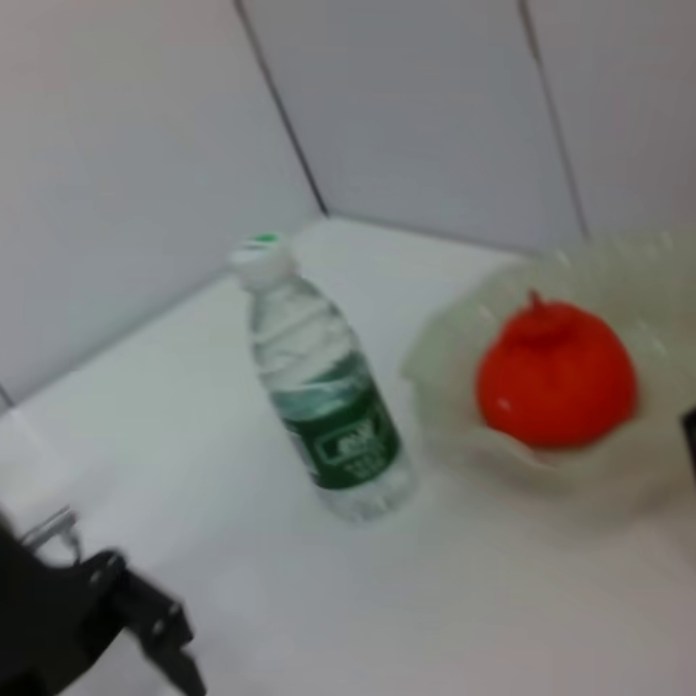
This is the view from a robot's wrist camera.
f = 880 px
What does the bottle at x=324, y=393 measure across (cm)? Approximately 6.0cm.
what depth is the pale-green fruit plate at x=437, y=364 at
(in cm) Approximately 54.8cm.
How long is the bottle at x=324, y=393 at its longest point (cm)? Approximately 18.3cm.
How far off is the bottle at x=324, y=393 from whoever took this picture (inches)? Approximately 19.0in.
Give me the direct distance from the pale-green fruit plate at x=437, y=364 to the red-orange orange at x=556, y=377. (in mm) Approximately 84mm.
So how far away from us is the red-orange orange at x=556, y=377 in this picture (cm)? Approximately 48.3cm.
